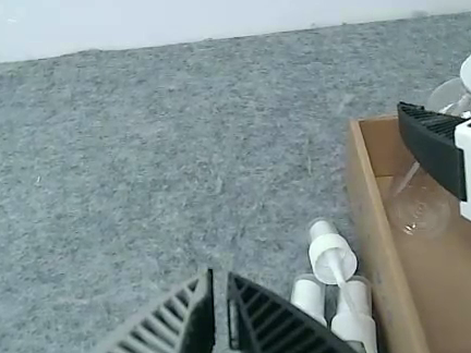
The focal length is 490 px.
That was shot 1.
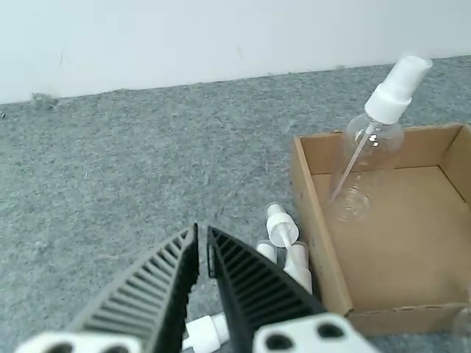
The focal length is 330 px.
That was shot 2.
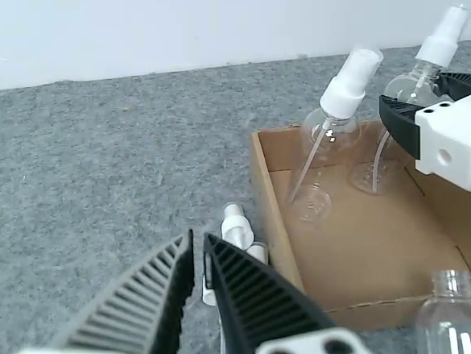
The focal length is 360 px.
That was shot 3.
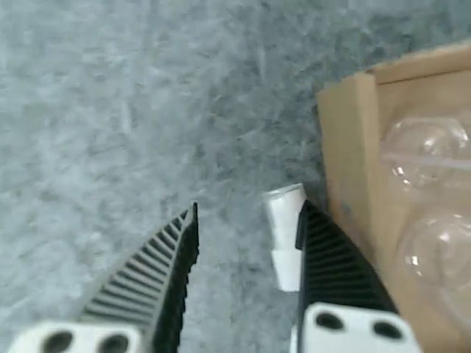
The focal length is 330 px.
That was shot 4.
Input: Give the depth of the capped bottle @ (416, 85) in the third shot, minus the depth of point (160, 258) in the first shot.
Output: -0.050 m
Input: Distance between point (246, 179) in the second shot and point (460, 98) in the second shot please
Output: 0.341 m
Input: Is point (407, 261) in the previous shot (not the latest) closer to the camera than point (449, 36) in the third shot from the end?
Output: Yes
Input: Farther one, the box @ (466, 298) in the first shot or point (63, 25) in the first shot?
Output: Point (63, 25) in the first shot
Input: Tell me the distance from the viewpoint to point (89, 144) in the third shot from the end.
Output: 0.446 m
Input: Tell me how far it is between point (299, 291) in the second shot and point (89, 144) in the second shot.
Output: 0.422 m
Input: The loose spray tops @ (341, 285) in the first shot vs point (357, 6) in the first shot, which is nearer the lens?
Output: The loose spray tops @ (341, 285) in the first shot
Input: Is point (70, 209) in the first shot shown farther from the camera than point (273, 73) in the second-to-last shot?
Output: No
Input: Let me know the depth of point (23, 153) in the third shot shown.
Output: 0.425 m
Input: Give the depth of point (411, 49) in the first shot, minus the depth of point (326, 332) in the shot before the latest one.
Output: 0.411 m
